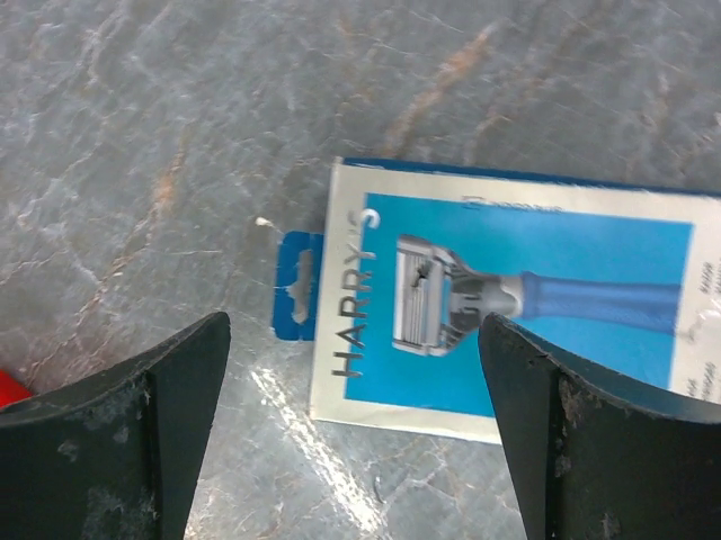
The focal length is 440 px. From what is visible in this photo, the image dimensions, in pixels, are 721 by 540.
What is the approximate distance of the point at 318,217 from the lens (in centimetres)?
22.4

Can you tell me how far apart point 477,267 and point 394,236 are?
3.7cm

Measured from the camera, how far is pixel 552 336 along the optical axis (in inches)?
7.22

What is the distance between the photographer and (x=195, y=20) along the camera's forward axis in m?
0.226

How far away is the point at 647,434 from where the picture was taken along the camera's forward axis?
0.212 feet

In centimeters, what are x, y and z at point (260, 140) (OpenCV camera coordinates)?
(-5.0, -6.7, 22.5)

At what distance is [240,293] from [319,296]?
5.4 cm

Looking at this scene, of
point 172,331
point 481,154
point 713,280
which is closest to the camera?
point 713,280

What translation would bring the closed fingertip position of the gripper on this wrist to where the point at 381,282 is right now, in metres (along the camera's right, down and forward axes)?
(0.012, -0.013, 0.041)

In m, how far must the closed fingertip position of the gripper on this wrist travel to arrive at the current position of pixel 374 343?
0.045

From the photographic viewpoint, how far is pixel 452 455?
0.221m

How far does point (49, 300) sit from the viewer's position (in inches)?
9.53

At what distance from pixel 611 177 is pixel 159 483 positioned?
0.218 m

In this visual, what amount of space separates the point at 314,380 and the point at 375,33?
0.170 metres

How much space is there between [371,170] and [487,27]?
0.096 metres

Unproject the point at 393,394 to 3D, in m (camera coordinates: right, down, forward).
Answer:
(0.015, 0.053, 0.190)

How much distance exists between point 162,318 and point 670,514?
8.98 inches

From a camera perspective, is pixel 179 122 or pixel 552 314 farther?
pixel 179 122

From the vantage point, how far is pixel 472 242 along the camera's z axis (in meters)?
0.185

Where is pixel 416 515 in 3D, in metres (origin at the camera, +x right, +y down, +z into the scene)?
(0.030, 0.125, 0.224)

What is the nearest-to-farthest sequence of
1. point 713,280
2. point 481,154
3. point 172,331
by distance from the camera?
point 713,280
point 481,154
point 172,331

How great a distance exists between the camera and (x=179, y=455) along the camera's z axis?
109 mm

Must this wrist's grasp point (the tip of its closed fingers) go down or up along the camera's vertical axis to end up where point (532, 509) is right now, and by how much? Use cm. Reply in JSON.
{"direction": "down", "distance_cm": 4.1}

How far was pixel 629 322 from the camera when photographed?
179mm

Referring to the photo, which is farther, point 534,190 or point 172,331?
point 172,331

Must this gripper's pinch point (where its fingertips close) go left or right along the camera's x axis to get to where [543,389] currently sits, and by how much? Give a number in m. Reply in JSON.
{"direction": "right", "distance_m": 0.044}

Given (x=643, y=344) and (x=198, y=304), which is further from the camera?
(x=198, y=304)
